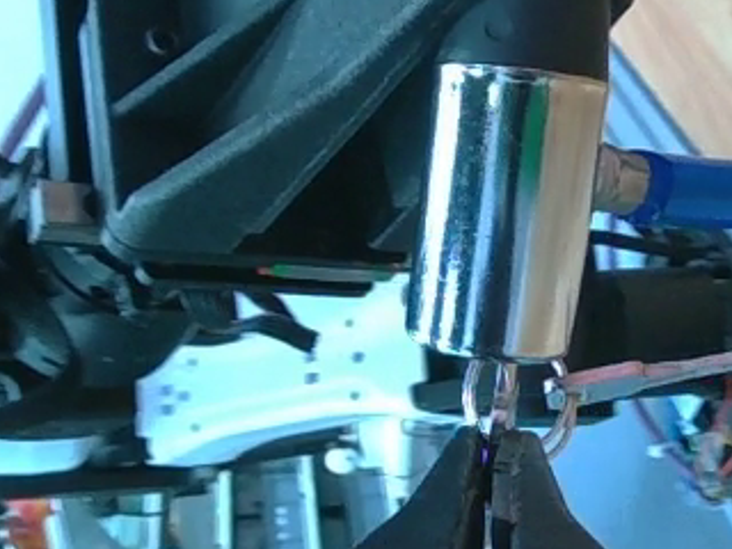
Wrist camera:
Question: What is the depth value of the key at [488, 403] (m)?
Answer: around 0.135 metres

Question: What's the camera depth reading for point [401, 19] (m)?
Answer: around 0.133 metres

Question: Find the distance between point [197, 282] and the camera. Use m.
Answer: around 0.195 metres

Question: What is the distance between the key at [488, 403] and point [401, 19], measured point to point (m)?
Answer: around 0.053 metres

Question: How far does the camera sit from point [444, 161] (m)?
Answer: around 0.128 metres

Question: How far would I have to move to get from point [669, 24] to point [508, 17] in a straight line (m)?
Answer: around 0.448 metres

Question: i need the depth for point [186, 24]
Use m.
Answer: around 0.193 metres

